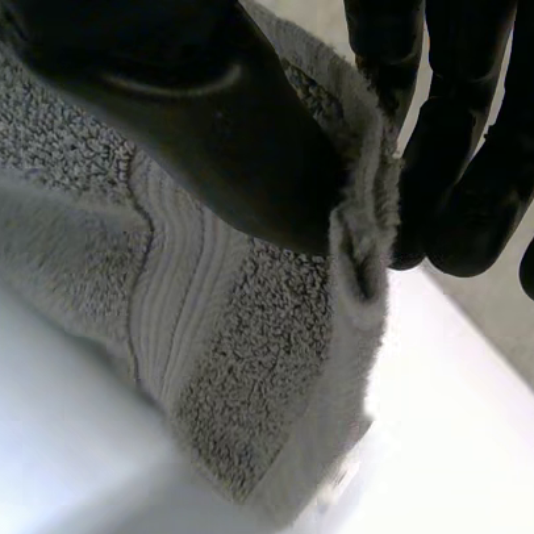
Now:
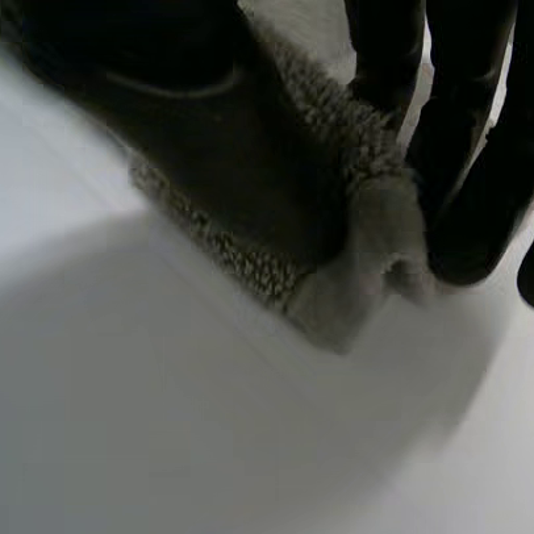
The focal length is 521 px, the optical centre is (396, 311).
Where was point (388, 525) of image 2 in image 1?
out of view
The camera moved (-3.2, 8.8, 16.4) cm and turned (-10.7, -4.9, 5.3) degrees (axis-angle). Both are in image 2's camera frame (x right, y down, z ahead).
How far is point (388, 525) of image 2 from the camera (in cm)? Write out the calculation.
Match in image 1: out of view, so can't triangulate
Depth by eye ~ 14.3 cm
